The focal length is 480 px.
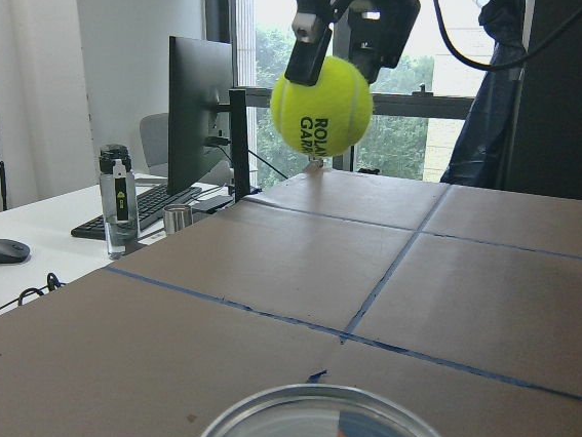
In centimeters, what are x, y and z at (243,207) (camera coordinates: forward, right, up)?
(105.5, -10.4, 2.4)

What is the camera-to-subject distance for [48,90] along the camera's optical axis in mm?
2232

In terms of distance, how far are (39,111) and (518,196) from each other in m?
2.138

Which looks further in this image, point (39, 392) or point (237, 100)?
point (237, 100)

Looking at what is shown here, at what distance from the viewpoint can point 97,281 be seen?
0.702 m

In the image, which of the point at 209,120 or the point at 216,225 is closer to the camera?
the point at 216,225

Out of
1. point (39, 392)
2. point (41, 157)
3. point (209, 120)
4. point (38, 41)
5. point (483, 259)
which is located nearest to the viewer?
point (39, 392)

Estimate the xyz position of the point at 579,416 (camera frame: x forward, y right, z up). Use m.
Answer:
(0.441, 0.270, -0.186)

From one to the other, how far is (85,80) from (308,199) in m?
1.511

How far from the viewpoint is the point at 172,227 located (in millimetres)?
963

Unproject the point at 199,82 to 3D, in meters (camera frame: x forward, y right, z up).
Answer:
(1.059, -0.202, 0.302)

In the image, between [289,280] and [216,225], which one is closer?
[289,280]

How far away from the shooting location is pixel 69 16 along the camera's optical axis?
207.4 cm

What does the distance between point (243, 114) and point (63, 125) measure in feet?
4.731

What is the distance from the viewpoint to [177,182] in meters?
1.003

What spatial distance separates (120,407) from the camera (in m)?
0.453

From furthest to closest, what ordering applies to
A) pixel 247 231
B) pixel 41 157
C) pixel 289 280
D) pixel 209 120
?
pixel 41 157, pixel 209 120, pixel 247 231, pixel 289 280

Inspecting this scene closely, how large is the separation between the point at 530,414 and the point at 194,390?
0.322m

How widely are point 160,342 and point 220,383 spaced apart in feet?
0.353

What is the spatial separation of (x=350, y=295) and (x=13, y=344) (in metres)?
0.417

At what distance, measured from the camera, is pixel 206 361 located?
0.521 metres

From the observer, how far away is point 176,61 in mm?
918

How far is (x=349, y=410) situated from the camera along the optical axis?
1.466ft
